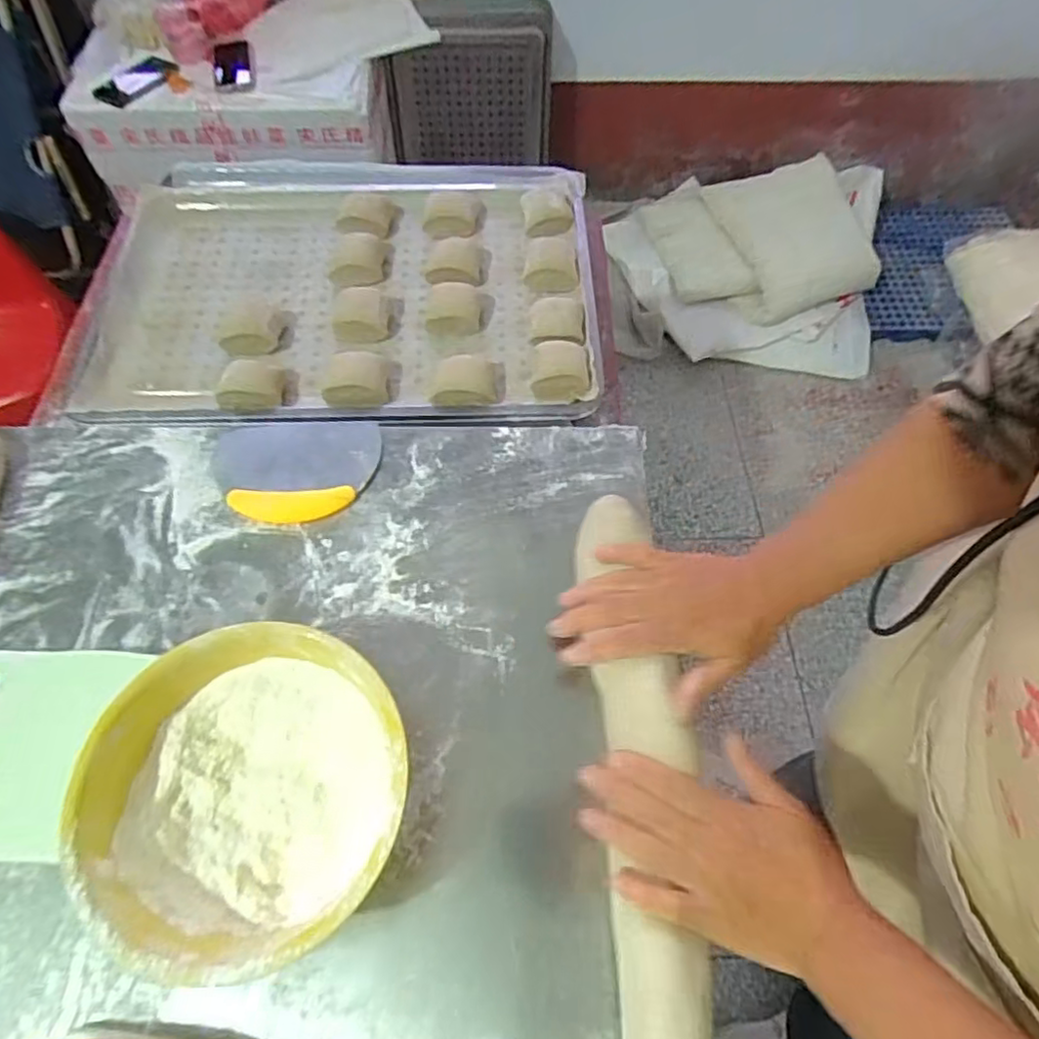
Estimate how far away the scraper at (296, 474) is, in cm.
61.9
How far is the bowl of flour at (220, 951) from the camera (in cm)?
44.4
